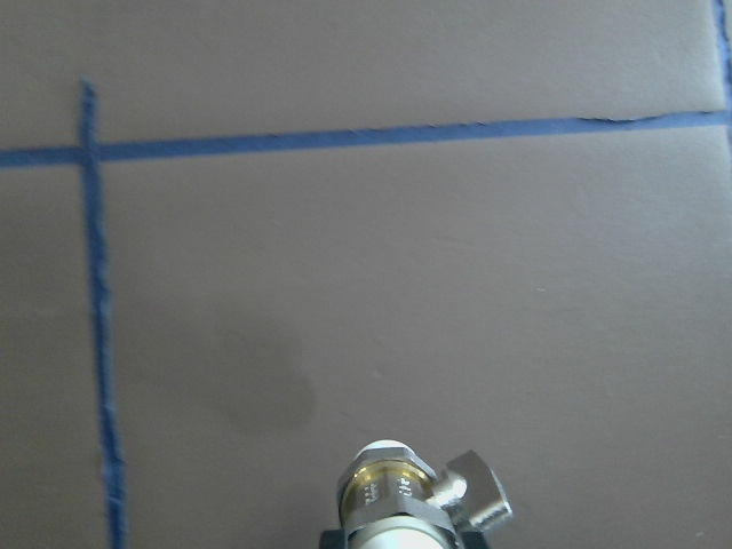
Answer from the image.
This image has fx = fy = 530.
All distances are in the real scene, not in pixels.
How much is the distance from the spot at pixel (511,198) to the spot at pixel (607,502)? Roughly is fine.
196 millimeters.
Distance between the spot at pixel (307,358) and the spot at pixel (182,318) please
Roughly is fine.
69 millimeters.
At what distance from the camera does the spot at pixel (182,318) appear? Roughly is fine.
280 millimeters.
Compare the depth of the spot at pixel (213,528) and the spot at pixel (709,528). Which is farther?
The spot at pixel (709,528).
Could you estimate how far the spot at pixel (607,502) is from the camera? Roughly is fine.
327 millimeters.
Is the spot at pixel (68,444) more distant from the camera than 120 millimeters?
Yes.
